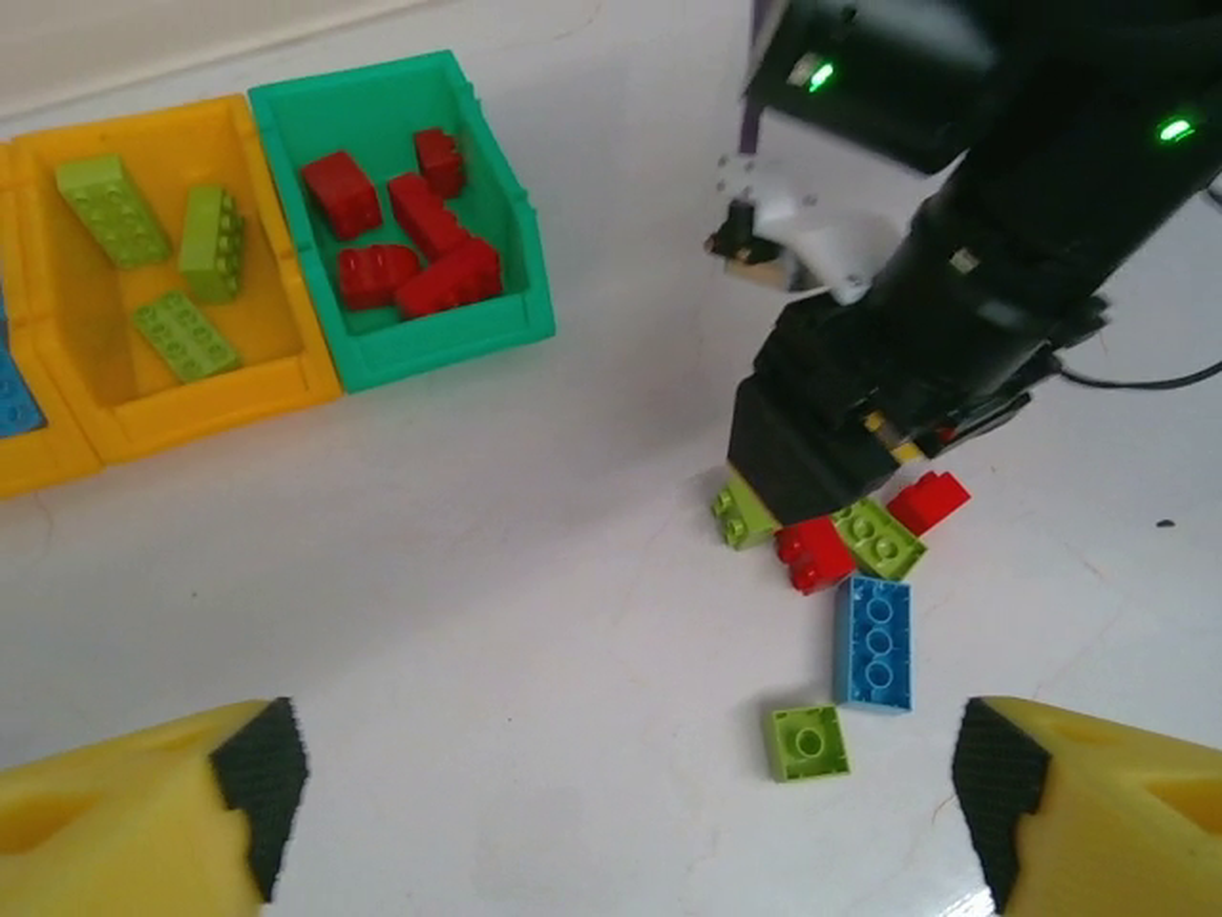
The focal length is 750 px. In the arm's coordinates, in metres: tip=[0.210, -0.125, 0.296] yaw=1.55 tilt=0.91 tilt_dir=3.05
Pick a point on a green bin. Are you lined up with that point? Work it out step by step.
Green bin: pixel (459, 337)
Where the gripper would land if lowered vertically: (572, 806)
Gap right in the image ≈ -0.067 m
Gap up in the image ≈ 0.232 m
Image right, in the arm's axes = (cos(yaw), sin(yaw)) = (cos(1.55), sin(1.55)) = (0.021, 1.000)
Image up, in the arm's axes = (-sin(yaw), cos(yaw)) = (-1.000, 0.021)
Move = gap right × image right + gap up × image up = -0.067 × (0.021, 1.000) + 0.232 × (-1.000, 0.021) = (-0.233, -0.062) m
New position = tip + move = (0.210, -0.125) + (-0.233, -0.062) = (-0.023, -0.187) m
Distance to move = √((-0.233)² + (-0.062)²) = 0.241 m
Lined up (within 0.02 m)? 0.241 ≥ 0.02, so no
